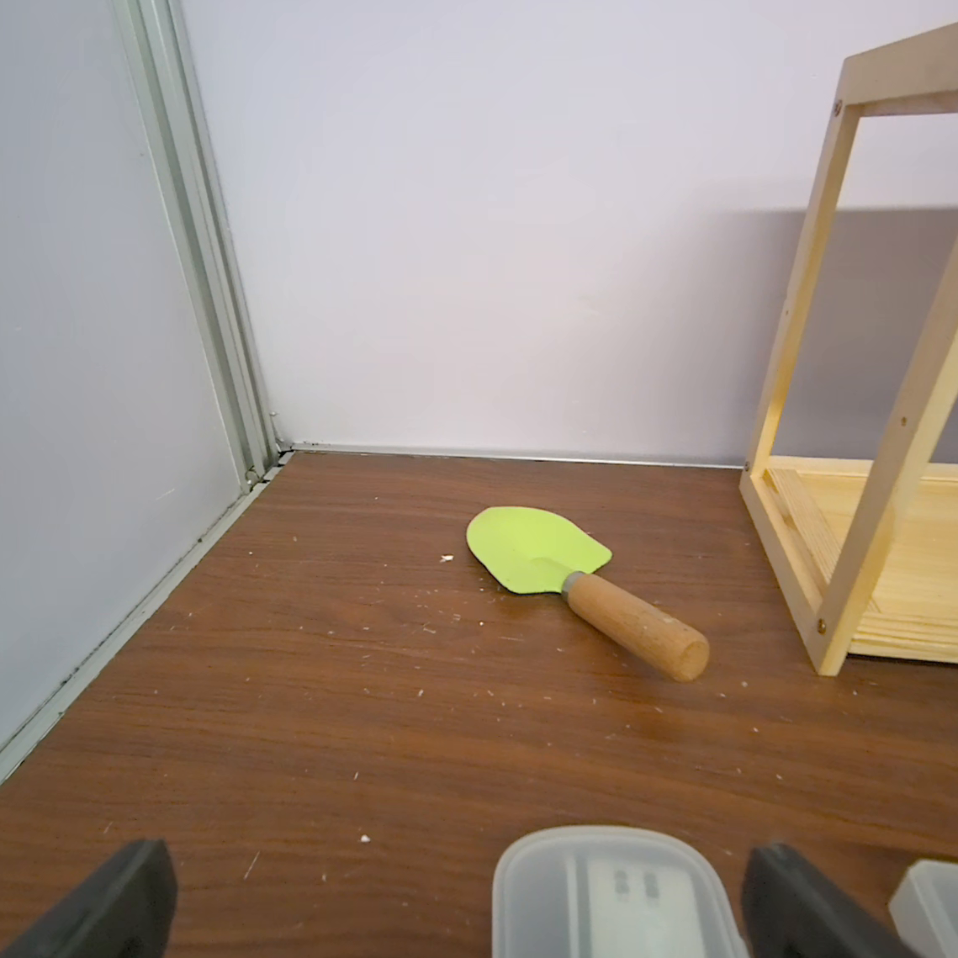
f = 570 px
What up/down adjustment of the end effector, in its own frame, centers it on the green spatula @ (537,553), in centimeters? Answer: 8.7 down
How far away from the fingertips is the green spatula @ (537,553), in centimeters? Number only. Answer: 26.3
